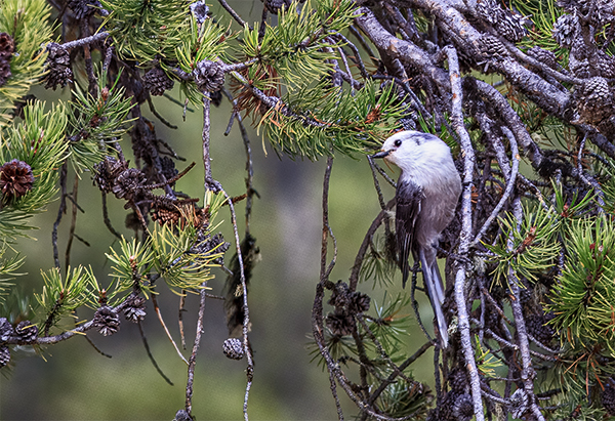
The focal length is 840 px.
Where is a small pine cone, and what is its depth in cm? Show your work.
Location: (57, 67)
Edge pixels: (56, 43), (57, 86)
Apparent size = sqrt((57 - 56)**2 + (86 - 43)**2) = 43 px
Real size ~ 4.4 cm
Depth = focal length * real size / apparent size = 840 * 4.4 / 43 = 86.0 cm
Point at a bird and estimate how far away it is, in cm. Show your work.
Location: (423, 206)
Edge pixels: (417, 132), (442, 347)
Apparent size = sqrt((442 - 417)**2 + (347 - 132)**2) = 216 px
Real size ~ 30.5 cm
Depth = focal length * real size / apparent size = 840 * 30.5 / 216 = 118.6 cm
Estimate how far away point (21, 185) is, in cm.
77.3
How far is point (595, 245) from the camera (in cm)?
83.1
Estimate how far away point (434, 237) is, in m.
1.193
